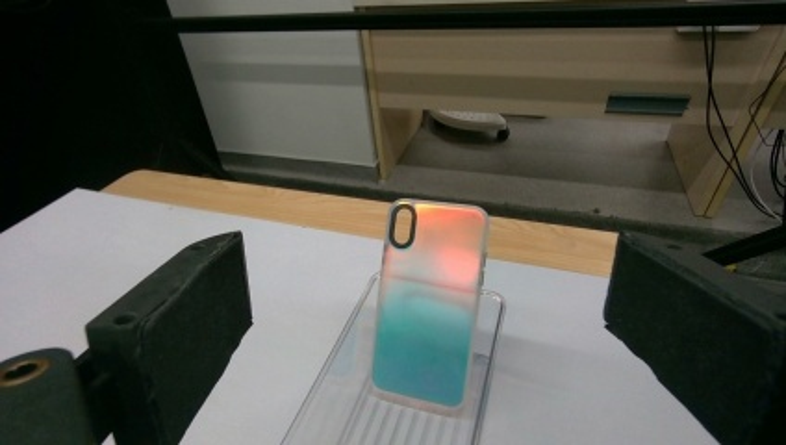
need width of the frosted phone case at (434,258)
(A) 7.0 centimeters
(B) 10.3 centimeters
A

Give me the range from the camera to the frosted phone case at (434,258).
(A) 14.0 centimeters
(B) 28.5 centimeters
B

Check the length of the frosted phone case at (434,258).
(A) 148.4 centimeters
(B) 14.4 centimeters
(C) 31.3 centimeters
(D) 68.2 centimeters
B

